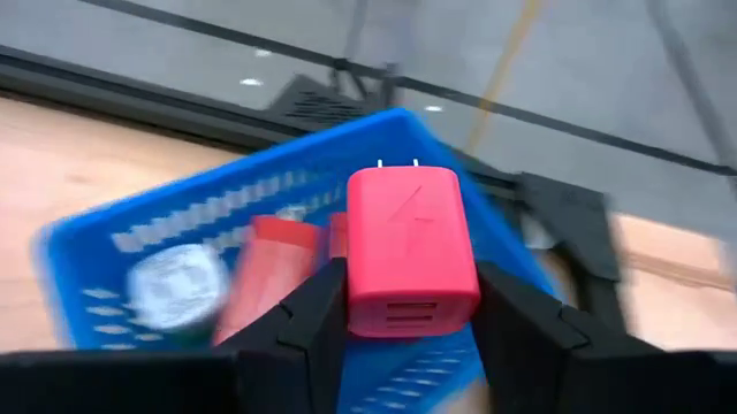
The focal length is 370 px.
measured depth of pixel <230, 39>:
1397 mm
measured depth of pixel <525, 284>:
85 mm
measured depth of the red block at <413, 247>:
88 mm
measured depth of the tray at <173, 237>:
140 mm
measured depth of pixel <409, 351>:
179 mm
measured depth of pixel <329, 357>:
75 mm
